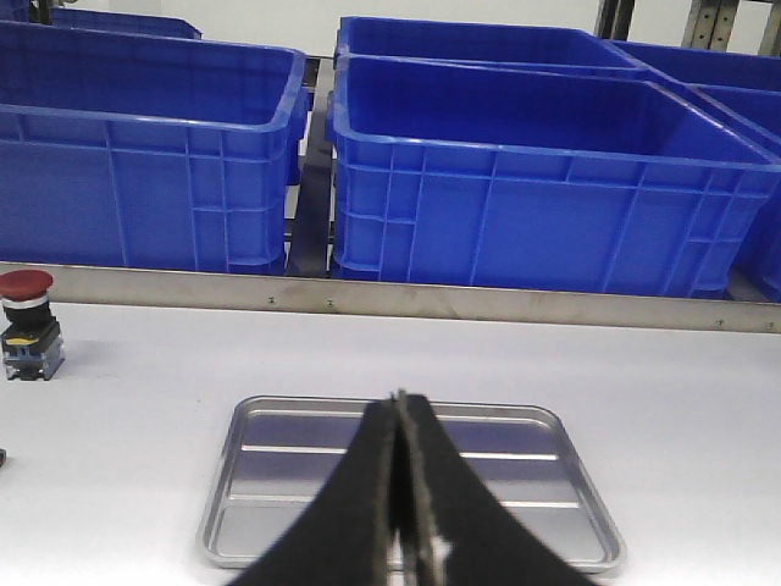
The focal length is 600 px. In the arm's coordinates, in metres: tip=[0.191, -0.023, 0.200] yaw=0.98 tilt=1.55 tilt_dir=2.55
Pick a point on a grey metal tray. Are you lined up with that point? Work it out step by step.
Grey metal tray: at (286, 442)
Where the gripper would land if it went straight down: below the picture
Error right in the picture: about -0.067 m
Error up in the picture: about 0.243 m
Picture right, in the arm's axes = (cos(yaw), sin(yaw)) = (cos(0.98), sin(0.98)) = (0.557, 0.830)
Picture up, in the arm's axes = (-sin(yaw), cos(yaw)) = (-0.830, 0.557)
Move = error right * picture right + error up * picture up = -0.067 * (0.557, 0.830) + 0.243 * (-0.830, 0.557) = (-0.239, 0.080) m
Goal = tip + move = (0.191, -0.023) + (-0.239, 0.080) = (-0.048, 0.057) m
Distance to move = sqrt((-0.239)^2 + 0.080^2) = 0.252 m
Lined up (within 0.02 m)? 0.252 >= 0.02, so no
